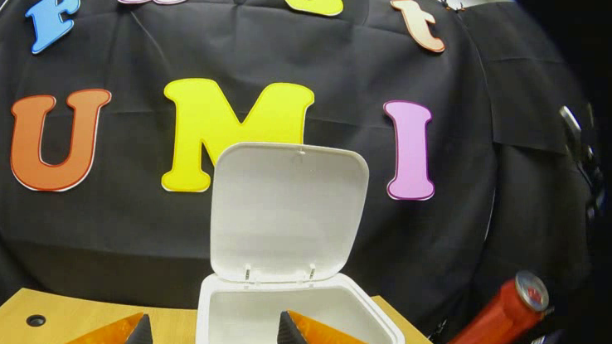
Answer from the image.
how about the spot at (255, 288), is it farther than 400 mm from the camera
No.
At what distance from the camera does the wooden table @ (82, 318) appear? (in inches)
13.7 in.
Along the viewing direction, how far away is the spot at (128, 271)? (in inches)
18.8 in.
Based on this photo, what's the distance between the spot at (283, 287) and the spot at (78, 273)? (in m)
0.540 m.
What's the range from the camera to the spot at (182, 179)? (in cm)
52.6 cm.
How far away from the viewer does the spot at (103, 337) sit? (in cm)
6.7 cm.
